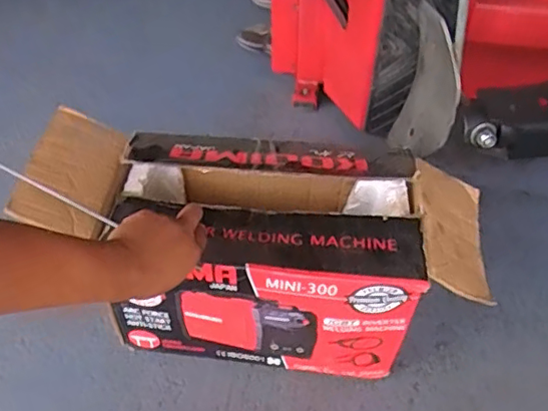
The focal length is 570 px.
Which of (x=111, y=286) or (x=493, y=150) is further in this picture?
(x=493, y=150)

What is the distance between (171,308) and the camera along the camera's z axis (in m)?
0.744

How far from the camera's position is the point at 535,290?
911 mm

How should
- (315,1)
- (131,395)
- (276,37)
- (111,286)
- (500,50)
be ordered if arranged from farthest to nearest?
(276,37)
(315,1)
(500,50)
(131,395)
(111,286)

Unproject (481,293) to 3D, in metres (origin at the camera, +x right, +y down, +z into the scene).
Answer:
(0.240, 0.102, 0.687)

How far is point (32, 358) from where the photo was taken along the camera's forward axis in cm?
84.9

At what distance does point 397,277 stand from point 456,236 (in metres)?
0.126

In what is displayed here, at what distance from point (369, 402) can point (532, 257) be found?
0.373 meters

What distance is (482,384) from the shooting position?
0.818 meters

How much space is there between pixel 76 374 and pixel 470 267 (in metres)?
0.563

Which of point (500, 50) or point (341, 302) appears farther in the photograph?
point (500, 50)

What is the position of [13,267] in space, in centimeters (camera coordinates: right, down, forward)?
(-19.3, 4.6, 41.4)

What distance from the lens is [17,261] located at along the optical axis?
419mm

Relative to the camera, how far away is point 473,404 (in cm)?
80.0

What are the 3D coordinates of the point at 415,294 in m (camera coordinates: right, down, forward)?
(0.158, 0.100, 0.661)

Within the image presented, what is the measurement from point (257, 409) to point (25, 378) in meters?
0.347

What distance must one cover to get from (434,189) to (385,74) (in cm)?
29.3

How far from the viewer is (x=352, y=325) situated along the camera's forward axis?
27.76 inches

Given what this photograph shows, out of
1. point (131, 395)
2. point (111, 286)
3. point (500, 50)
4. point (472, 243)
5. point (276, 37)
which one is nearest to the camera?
point (111, 286)

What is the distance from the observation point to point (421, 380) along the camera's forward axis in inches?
32.36

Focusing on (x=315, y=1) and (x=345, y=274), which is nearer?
(x=345, y=274)

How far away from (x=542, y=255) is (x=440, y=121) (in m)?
0.313

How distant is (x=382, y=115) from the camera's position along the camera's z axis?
3.353 ft
